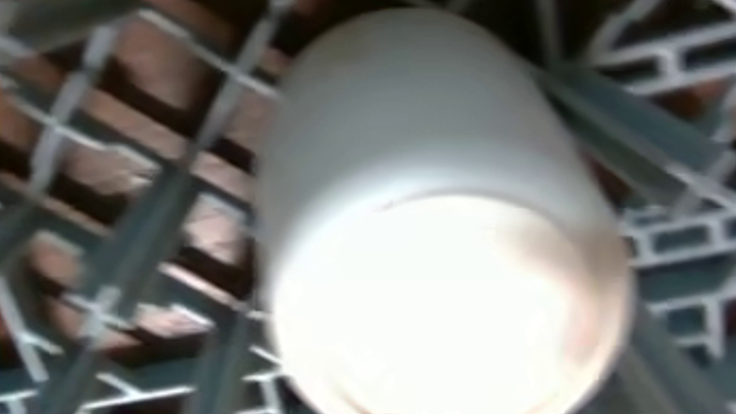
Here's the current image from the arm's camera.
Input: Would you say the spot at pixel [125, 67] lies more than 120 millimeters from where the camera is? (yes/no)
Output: Yes.
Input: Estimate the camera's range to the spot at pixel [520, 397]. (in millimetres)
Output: ~117 millimeters.
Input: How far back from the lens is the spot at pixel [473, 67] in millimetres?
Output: ~139 millimeters.
